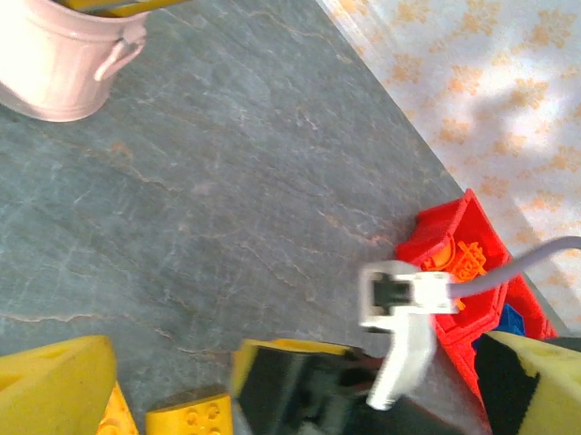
please estimate depth for the spot at pixel <527, 200>
Tell me briefly. Approximately 0.693 m.
How far is the loose yellow lego at <185, 417> from me, looking through this camera? Tell me briefly. Looks like 0.248 m.
How far does the spot at pixel <235, 273> lie from the point of view of this shot? Tell me briefly. 0.331 m or so.
How far is the spot at pixel <43, 129> from the loose yellow lego at <185, 417>? Tell me briefly. My estimate is 0.228 m.
Who's closer to the camera, the spot at pixel <43, 129> or the spot at pixel <27, 307>? Tell me briefly. Looks like the spot at pixel <27, 307>.
